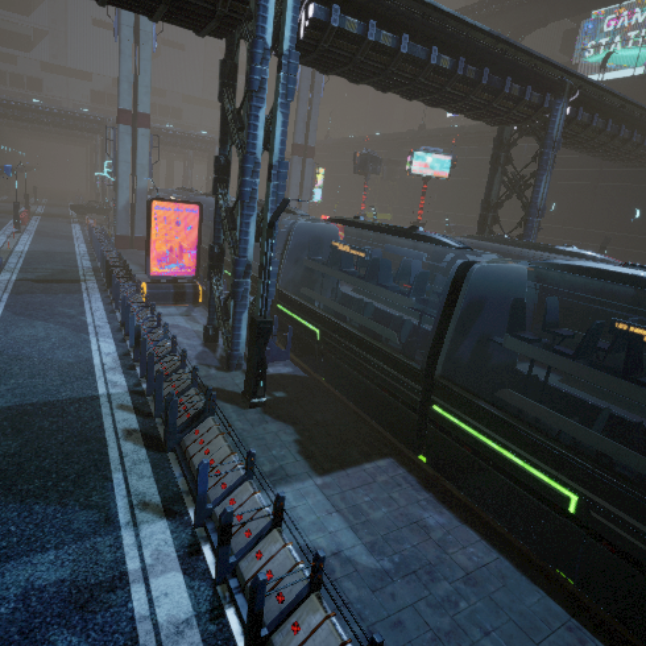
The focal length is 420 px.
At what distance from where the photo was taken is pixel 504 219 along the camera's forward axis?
34784 mm

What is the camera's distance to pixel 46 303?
1790 centimetres

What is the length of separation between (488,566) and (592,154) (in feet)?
83.0

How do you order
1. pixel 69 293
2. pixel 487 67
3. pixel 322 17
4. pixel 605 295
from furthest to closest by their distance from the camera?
pixel 605 295
pixel 69 293
pixel 487 67
pixel 322 17

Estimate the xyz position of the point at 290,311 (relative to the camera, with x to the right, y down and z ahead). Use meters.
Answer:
(-1.17, -0.46, 15.43)

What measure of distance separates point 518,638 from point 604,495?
7.99ft

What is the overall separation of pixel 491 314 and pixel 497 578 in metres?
5.09

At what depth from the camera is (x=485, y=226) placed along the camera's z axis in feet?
70.5

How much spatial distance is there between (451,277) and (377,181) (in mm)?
42203

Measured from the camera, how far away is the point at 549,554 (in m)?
7.73

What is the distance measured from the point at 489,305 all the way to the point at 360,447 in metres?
4.57

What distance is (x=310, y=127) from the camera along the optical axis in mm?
36497

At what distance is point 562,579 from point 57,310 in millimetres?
18627

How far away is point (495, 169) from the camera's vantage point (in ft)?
67.7

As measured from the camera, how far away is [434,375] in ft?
32.7

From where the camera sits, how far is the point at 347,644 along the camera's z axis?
17.1ft

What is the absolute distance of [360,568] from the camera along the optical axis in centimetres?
717

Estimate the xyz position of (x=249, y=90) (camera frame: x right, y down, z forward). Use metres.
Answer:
(-2.02, -6.45, 11.24)

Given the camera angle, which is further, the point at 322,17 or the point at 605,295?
the point at 605,295

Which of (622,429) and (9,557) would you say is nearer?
(9,557)

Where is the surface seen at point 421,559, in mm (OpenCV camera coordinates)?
(1679, 4006, 7500)

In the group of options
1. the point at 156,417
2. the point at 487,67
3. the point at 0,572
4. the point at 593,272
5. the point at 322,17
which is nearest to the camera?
the point at 0,572

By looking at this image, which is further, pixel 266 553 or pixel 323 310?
pixel 323 310
